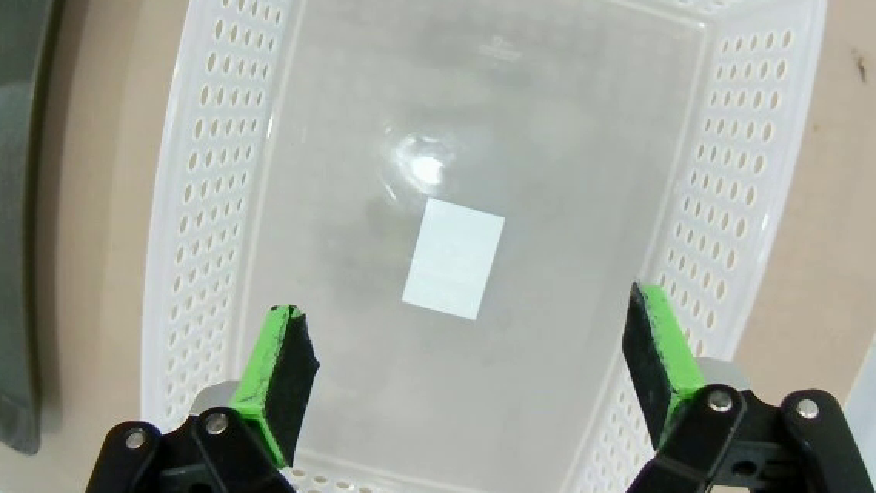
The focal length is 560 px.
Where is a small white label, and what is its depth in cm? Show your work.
Pixel: (459, 236)
Edges: (439, 310), (466, 208)
Apparent size = sqrt((466 - 439)^2 + (310 - 208)^2) = 106 px
True size: about 5.0 cm
Depth = focal length * true size / apparent size = 560 * 5.0 / 106 = 26.4 cm
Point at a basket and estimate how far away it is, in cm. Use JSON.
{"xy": [482, 91], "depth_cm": 24.4}
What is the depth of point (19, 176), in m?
0.247
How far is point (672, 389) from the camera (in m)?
0.098
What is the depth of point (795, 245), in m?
0.254
